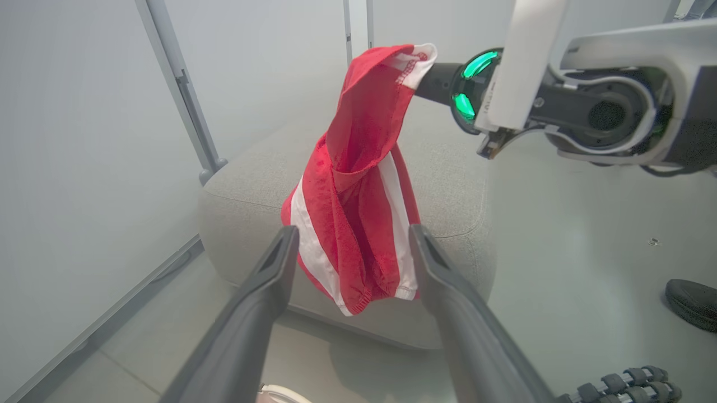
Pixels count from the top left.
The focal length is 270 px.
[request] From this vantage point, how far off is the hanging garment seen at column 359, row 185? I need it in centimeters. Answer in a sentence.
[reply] Measured from the camera, the hanging garment seen at column 359, row 185 is 24.5 cm away.
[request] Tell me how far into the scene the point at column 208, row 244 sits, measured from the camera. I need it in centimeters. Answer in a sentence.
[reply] The distance between the camera and the point at column 208, row 244 comes out to 55.5 cm.
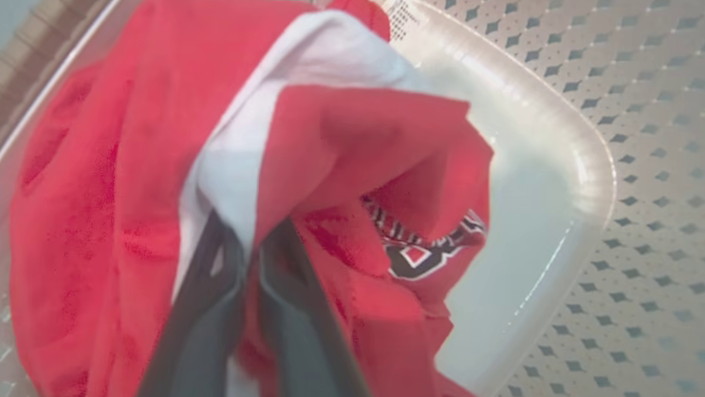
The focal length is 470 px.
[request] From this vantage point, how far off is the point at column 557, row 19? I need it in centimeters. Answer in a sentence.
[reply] Measured from the camera, the point at column 557, row 19 is 18.9 cm away.
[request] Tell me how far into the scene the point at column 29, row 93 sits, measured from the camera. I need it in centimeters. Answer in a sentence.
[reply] The distance between the camera and the point at column 29, row 93 comes out to 12.7 cm.
